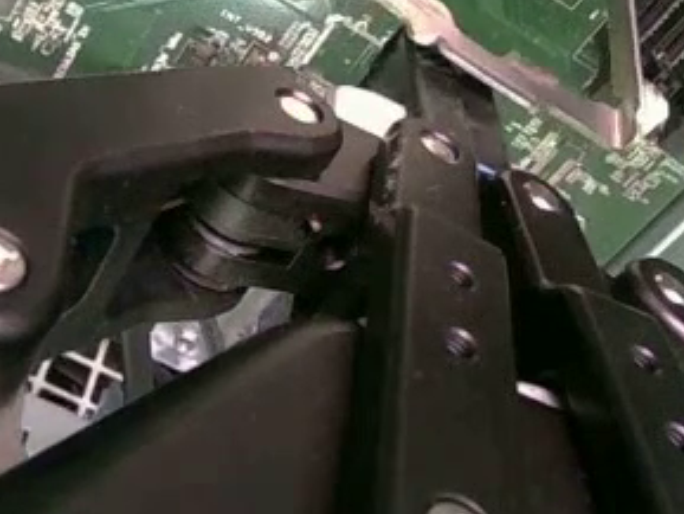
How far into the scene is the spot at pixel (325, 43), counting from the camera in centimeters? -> 21 cm
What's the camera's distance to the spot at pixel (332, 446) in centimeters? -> 8 cm
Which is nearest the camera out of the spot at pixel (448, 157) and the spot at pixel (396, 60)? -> The spot at pixel (448, 157)
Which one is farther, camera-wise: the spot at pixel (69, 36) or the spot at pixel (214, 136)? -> The spot at pixel (69, 36)
